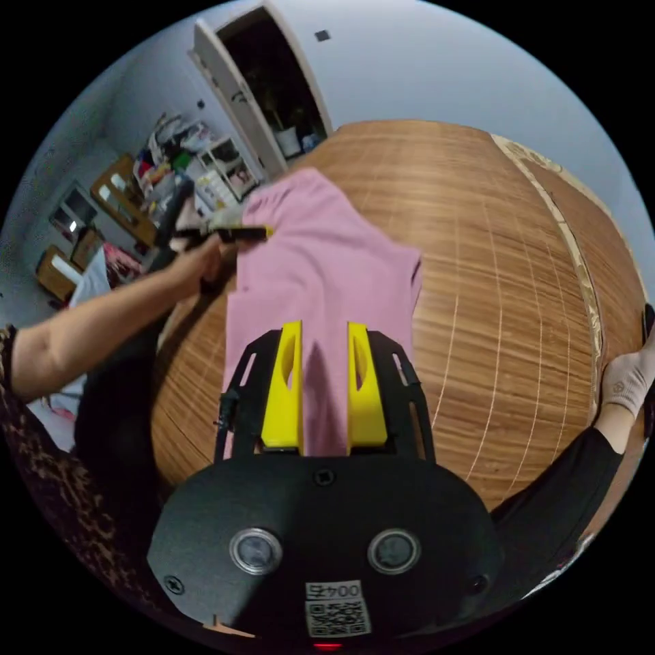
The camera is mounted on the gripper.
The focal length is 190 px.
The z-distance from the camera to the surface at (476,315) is 0.20 meters.
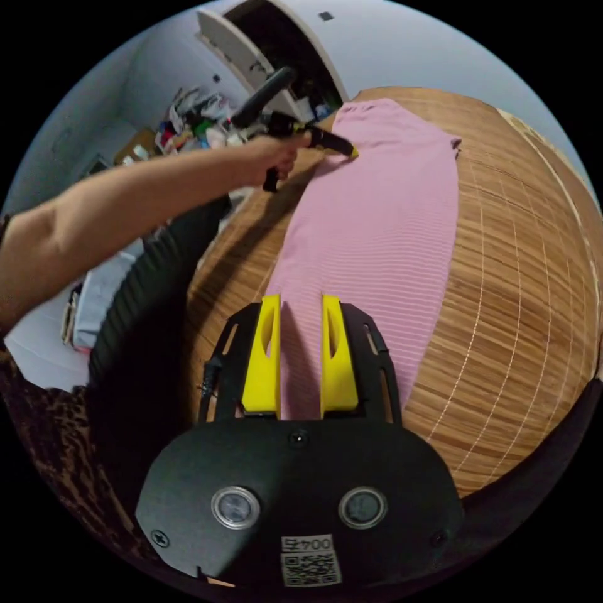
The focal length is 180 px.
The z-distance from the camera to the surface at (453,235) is 0.15 meters.
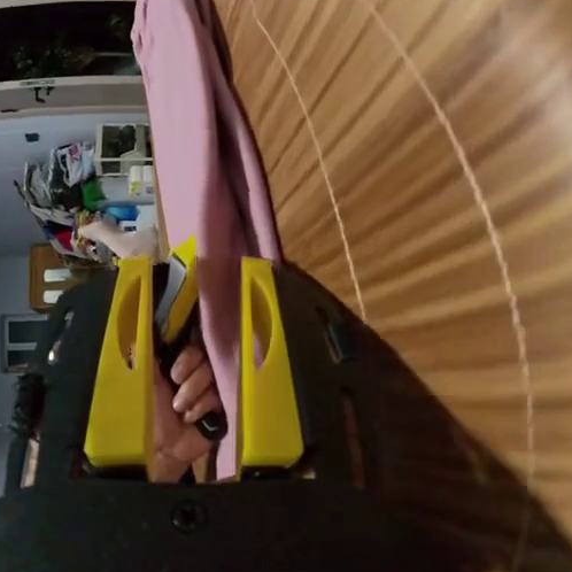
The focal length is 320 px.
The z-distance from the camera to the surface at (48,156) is 2.07 meters.
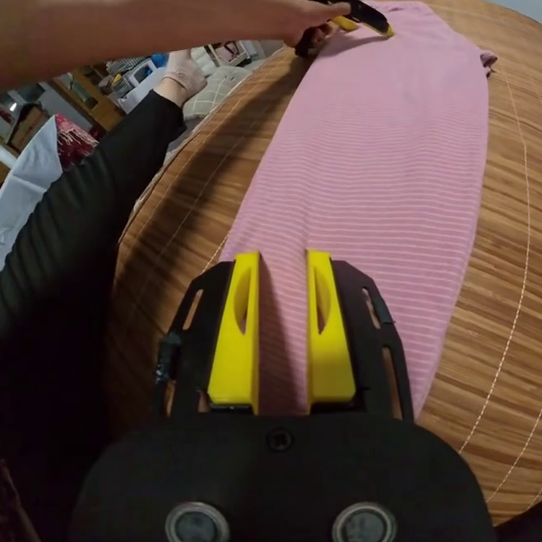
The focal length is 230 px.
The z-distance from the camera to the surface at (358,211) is 0.17 meters.
